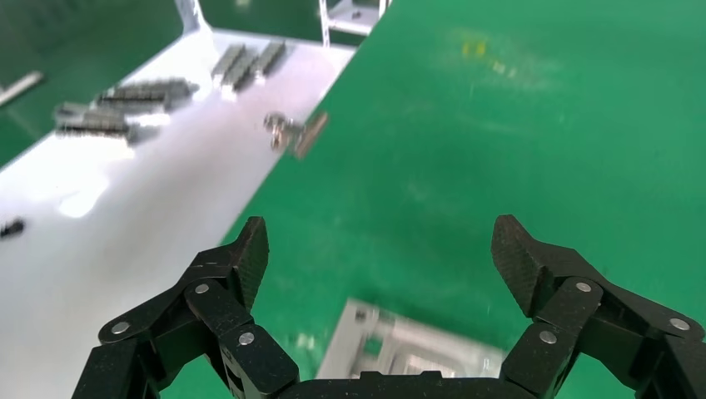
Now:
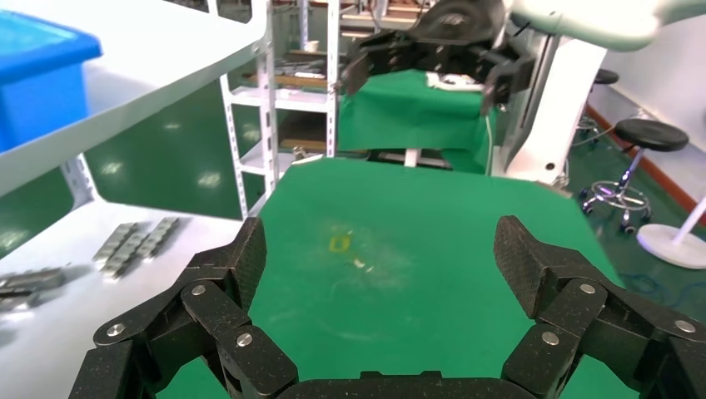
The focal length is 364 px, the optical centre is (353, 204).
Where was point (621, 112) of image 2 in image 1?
out of view
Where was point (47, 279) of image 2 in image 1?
[175, 88]
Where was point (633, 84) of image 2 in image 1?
out of view
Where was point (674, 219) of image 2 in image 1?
out of view
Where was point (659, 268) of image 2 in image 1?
out of view
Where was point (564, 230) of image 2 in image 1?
out of view
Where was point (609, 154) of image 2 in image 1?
out of view
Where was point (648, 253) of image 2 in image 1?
out of view
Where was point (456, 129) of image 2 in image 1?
out of view
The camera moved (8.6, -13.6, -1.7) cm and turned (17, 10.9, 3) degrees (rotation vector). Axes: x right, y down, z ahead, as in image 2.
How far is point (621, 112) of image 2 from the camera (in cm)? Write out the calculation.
Match in image 1: out of view, so can't triangulate
Depth by eye ≈ 318.3 cm
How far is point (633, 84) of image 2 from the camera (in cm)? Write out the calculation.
Match in image 1: out of view, so can't triangulate
Depth by eye ≈ 307.1 cm
